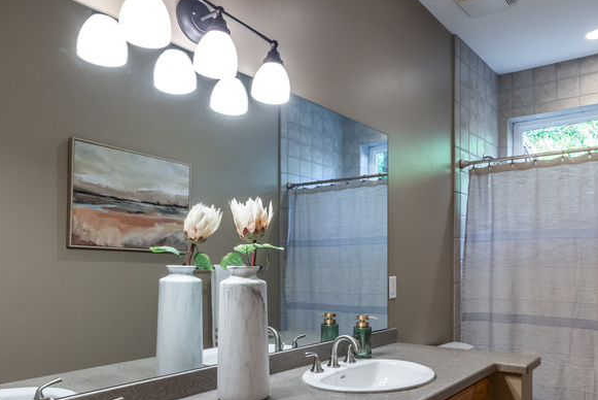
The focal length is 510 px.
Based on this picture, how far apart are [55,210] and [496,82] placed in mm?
3288

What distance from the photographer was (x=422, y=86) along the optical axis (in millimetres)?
2804

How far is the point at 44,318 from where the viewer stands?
45.2 inches

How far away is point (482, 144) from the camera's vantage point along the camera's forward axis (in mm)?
3434

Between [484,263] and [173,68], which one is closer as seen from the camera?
[173,68]

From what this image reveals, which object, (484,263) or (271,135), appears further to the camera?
(484,263)

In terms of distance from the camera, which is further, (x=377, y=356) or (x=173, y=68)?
(x=377, y=356)

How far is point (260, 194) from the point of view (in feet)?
5.67

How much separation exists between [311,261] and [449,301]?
1.37 meters

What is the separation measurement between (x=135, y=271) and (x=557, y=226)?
2.37 meters

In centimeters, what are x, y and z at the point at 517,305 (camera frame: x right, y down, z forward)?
(125, 61, 284)

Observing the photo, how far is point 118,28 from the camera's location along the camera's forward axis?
1.37 metres

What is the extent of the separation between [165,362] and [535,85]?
3.16 m

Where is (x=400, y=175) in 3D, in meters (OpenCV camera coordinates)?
(0.51, -0.11, 2.54)

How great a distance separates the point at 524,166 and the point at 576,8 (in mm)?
836

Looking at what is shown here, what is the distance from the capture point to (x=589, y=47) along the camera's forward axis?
10.5 ft

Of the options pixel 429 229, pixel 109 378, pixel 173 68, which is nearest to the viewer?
pixel 109 378

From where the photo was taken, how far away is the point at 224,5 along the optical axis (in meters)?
1.73

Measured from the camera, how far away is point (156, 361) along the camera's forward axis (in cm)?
134

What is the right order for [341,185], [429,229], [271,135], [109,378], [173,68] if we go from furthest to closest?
[429,229]
[341,185]
[271,135]
[173,68]
[109,378]

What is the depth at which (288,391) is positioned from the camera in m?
1.43

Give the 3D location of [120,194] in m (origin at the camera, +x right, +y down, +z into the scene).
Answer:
(-0.44, -0.01, 1.31)

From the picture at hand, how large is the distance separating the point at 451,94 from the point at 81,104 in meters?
2.33
